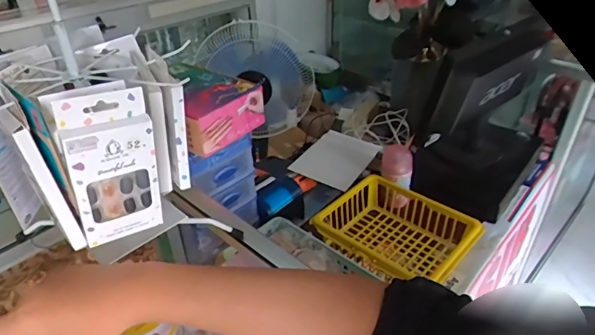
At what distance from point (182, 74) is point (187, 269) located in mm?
455

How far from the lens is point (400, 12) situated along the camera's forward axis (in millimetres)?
1018

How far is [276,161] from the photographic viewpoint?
998 millimetres

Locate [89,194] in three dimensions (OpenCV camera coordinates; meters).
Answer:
(-0.175, 0.023, 0.358)

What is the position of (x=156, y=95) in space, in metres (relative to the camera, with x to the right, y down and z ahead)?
(-0.137, -0.070, 0.411)

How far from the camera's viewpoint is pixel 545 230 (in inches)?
61.78

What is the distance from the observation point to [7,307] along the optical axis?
5.461 ft

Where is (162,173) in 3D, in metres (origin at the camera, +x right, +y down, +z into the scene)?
(-0.146, 0.006, 0.458)

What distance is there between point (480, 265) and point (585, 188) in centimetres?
119.3

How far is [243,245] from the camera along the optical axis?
51.7cm

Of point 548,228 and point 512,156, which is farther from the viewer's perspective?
point 548,228

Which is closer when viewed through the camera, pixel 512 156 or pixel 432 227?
pixel 432 227

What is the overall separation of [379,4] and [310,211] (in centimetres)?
51.8

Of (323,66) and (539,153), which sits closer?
(539,153)

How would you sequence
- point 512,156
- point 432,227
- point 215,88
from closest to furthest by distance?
point 215,88, point 432,227, point 512,156

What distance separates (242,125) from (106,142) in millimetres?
348

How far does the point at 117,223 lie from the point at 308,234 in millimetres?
412

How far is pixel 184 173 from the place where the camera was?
464 millimetres

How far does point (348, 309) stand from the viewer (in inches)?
14.63

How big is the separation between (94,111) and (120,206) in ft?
0.32

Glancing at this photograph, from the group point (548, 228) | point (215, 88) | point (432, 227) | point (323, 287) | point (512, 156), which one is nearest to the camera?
point (323, 287)

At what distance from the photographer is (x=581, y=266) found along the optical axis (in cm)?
163.1

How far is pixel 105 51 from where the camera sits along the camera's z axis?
0.45 meters
